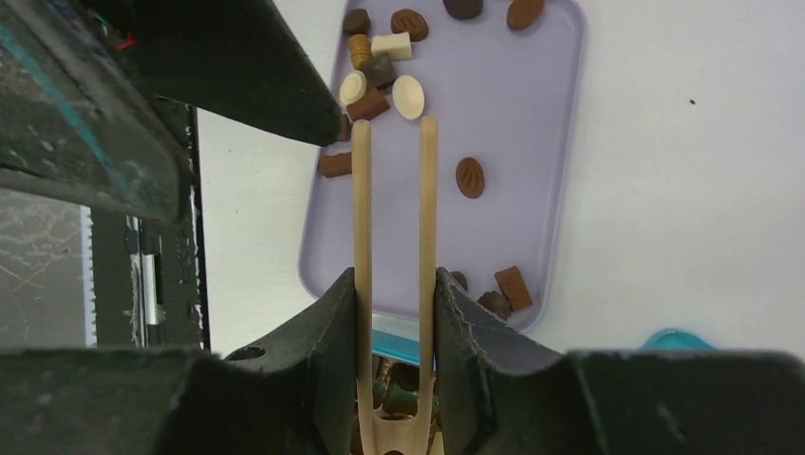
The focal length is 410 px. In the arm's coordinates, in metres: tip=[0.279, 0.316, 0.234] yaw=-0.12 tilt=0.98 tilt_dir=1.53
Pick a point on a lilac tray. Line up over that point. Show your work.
Lilac tray: pixel (496, 75)
Where the gripper would land: (426, 268)
Error right in the image ≈ 0.066 m
Error up in the image ≈ 0.175 m
Image right, in the arm's axes = (cos(yaw), sin(yaw)) = (cos(-0.12), sin(-0.12)) = (0.993, -0.120)
Image up, in the arm's axes = (-sin(yaw), cos(yaw)) = (0.120, 0.993)
Move = error right × image right + error up × image up = 0.066 × (0.993, -0.120) + 0.175 × (0.120, 0.993) = (0.087, 0.166) m
Target = tip + move = (0.279, 0.316) + (0.087, 0.166) = (0.366, 0.482) m
Distance to move = √(0.087² + 0.166²) = 0.187 m
Lined up to begin with (within 0.02 m)? 0.187 ≥ 0.02, so no
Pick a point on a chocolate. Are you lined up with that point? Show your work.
Chocolate: pixel (370, 106)
Where the gripper would land: (426, 268)
Error right in the image ≈ -0.048 m
Error up in the image ≈ 0.144 m
Image right, in the arm's axes = (cos(yaw), sin(yaw)) = (cos(-0.12), sin(-0.12)) = (0.993, -0.120)
Image up, in the arm's axes = (-sin(yaw), cos(yaw)) = (0.120, 0.993)
Move = error right × image right + error up × image up = -0.048 × (0.993, -0.120) + 0.144 × (0.120, 0.993) = (-0.030, 0.149) m
Target = tip + move = (0.279, 0.316) + (-0.030, 0.149) = (0.249, 0.465) m
Distance to move = √((-0.030)² + 0.149²) = 0.152 m
Lined up (within 0.02 m)? 0.152 ≥ 0.02, so no
